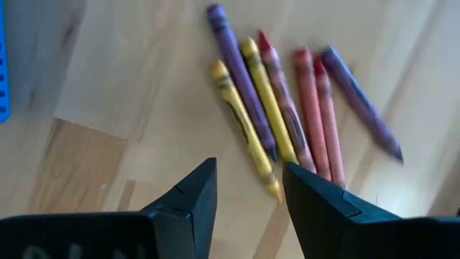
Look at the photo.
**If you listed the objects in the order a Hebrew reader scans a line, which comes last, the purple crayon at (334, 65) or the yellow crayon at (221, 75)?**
The yellow crayon.

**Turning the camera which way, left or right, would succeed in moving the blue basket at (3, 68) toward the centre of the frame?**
Left.

